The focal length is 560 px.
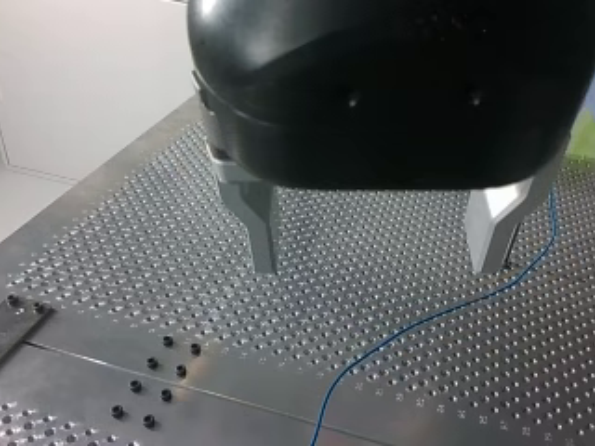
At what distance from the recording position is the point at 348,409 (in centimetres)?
52.4

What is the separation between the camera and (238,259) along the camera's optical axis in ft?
2.306

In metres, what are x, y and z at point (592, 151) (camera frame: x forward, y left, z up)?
(1.037, -0.552, 0.134)

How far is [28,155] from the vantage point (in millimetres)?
2106

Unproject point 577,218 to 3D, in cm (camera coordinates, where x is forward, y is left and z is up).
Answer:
(84.8, -43.0, 0.7)

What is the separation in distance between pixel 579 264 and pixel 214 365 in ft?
1.662

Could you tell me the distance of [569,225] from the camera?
82.9 centimetres

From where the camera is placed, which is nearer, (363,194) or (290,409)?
(290,409)

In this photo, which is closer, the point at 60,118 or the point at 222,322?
the point at 222,322

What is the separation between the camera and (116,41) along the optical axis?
174.8 centimetres

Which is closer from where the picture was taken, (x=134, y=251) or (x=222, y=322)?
(x=222, y=322)

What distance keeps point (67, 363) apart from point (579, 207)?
0.759m

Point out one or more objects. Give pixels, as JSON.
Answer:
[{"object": "cable", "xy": [450, 309]}]

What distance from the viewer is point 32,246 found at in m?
0.699

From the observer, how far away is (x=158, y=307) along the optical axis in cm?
62.4

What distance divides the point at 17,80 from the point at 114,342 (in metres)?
1.666

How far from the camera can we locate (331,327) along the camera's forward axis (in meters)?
0.614

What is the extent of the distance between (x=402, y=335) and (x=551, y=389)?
0.159 metres
